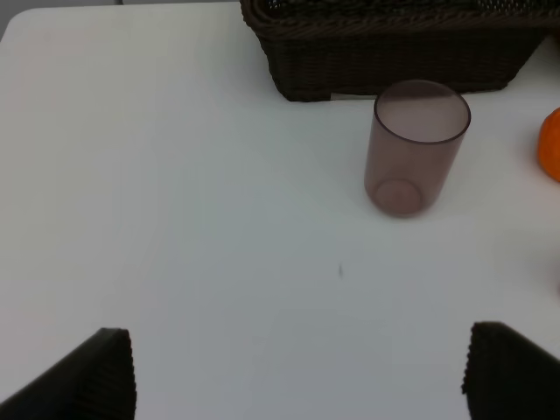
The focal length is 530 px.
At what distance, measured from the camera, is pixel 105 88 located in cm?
56.9

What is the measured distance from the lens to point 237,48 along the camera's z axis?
610 mm

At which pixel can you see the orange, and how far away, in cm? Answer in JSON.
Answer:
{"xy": [551, 144], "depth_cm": 46.4}

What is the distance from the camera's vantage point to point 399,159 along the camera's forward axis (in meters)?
0.389

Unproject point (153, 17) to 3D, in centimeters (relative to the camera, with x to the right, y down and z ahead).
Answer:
(-15.3, -23.0, 65.4)

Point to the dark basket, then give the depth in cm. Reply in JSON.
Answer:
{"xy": [394, 52], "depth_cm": 48.2}

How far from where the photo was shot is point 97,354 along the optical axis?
9.9 centimetres

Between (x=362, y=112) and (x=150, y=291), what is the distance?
0.274 meters

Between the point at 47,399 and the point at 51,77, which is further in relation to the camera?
the point at 51,77

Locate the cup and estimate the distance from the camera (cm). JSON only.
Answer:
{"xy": [416, 147], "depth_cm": 37.4}

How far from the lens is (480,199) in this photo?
0.463 metres

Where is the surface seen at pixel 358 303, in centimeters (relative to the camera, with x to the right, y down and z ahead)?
(6.0, 7.3, 40.0)

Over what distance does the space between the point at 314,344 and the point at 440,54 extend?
0.935 feet

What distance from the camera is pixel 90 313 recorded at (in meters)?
0.399

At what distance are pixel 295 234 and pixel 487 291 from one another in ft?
0.506

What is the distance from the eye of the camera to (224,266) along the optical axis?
0.423m

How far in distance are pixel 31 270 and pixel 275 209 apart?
0.659 ft

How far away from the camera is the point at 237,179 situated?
48.3 centimetres

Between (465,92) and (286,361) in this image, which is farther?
(465,92)

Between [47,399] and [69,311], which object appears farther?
[69,311]
